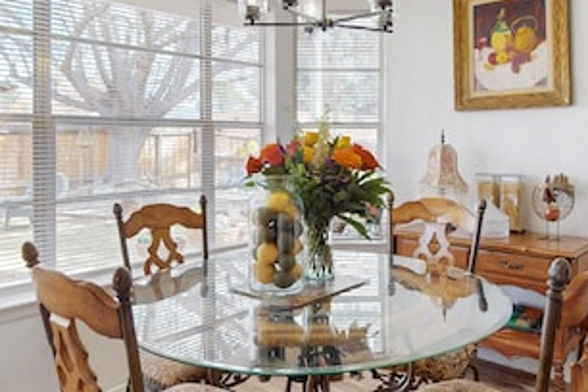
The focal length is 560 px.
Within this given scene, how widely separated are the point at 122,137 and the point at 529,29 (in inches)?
89.5

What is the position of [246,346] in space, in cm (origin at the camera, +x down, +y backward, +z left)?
(37, -146, 11)

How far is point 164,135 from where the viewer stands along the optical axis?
3083 mm

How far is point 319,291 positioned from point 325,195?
1.07ft

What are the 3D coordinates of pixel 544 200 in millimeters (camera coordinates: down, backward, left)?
(19, -2869, -1332)

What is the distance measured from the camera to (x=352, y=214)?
1.90 meters

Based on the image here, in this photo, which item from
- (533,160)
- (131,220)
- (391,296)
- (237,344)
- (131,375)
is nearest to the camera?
(131,375)

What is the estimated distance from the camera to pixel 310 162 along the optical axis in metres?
1.81

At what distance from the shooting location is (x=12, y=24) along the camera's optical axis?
2478 mm

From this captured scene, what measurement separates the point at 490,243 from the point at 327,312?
144 cm

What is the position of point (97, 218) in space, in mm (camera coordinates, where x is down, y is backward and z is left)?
(94, -2852, 960)

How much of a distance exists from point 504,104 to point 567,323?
2170mm

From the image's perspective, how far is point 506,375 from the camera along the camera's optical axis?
3.09 m

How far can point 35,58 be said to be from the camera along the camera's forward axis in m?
2.57

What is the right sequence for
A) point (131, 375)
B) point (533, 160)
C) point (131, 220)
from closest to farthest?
point (131, 375), point (131, 220), point (533, 160)

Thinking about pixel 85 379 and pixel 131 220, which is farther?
pixel 131 220

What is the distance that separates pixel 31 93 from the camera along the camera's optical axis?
2.56m

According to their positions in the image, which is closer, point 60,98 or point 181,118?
point 60,98

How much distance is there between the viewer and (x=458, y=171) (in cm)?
324

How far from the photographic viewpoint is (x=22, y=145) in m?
2.57

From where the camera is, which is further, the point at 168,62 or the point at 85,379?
the point at 168,62

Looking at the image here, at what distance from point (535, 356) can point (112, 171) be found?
2253 millimetres

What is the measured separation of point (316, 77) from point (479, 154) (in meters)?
1.17
